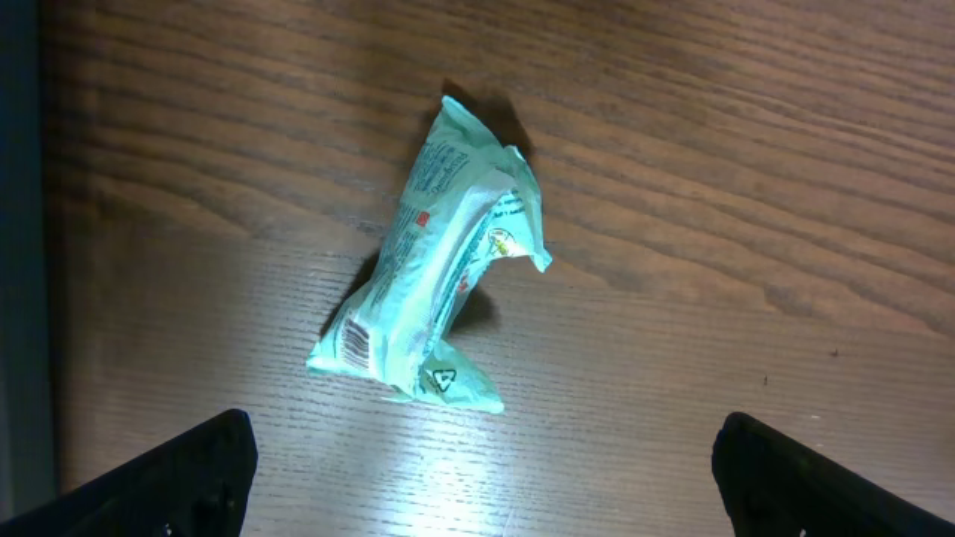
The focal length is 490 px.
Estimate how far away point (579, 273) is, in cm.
22.3
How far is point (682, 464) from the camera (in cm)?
25.2
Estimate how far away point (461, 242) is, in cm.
16.9
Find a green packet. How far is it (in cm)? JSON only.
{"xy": [466, 224], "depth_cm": 16.8}
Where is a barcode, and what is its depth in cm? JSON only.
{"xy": [352, 334], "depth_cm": 18.3}
